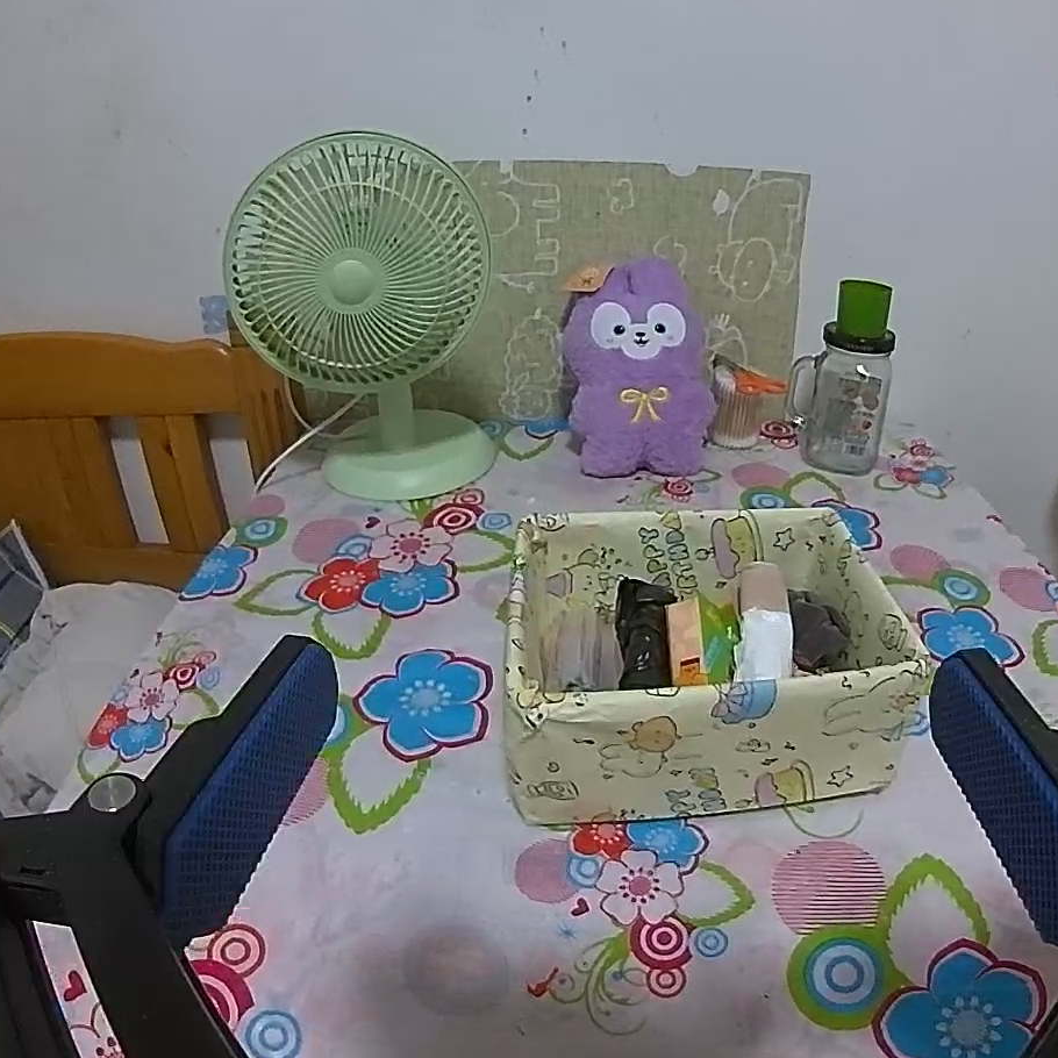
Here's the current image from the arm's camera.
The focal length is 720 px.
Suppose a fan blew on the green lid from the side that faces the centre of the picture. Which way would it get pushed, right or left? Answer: Right
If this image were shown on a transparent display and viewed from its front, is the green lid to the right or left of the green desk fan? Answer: Right
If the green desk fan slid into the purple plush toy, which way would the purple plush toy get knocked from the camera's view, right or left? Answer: Right
